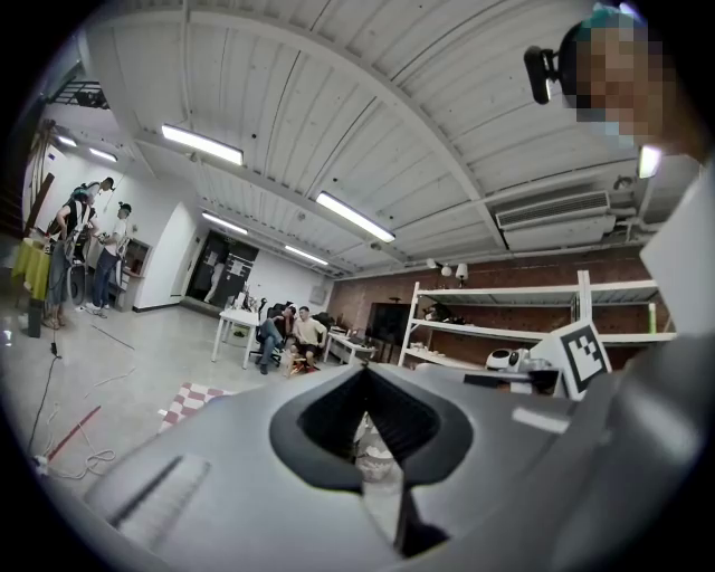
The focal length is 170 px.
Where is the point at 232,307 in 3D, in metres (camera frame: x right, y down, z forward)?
(-2.454, 0.429, 2.741)

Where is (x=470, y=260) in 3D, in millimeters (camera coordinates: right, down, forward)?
(1766, -397, 2434)

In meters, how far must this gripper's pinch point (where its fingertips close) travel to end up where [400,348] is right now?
3.175

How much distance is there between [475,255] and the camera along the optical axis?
2379mm

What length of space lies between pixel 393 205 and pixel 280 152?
1.652 metres

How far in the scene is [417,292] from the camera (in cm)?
240.4

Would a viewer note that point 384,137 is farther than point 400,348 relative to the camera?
No

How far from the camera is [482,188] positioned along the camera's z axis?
1.485 m

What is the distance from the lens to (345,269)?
549.4cm

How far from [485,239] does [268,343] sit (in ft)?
12.658

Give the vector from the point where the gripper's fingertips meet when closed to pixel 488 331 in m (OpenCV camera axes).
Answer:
(1.276, 0.412, 1.326)

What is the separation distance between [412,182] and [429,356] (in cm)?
212.0

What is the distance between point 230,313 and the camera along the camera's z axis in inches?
91.69

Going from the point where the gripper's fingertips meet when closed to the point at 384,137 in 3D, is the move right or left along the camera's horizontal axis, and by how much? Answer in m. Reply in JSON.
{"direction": "right", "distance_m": 0.214}

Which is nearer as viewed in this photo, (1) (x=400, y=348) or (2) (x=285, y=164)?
(2) (x=285, y=164)

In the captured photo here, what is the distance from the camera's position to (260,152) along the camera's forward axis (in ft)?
5.438

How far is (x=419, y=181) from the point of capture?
1.718 m

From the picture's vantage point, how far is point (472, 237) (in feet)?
7.864

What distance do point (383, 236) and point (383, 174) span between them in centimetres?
84.9

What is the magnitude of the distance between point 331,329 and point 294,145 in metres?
3.992

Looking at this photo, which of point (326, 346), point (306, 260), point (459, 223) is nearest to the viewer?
point (459, 223)

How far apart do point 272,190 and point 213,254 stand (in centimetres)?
403.5

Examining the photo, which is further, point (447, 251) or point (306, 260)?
point (306, 260)

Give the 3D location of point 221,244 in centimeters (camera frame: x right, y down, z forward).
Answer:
(-454.4, -134.3, 446.8)

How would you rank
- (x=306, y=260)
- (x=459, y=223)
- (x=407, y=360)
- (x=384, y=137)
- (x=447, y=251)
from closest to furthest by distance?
1. (x=384, y=137)
2. (x=459, y=223)
3. (x=407, y=360)
4. (x=447, y=251)
5. (x=306, y=260)

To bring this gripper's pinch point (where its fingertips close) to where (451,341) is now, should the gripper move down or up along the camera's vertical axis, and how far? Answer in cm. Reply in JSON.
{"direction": "down", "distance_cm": 80.1}

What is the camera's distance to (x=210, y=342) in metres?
2.438
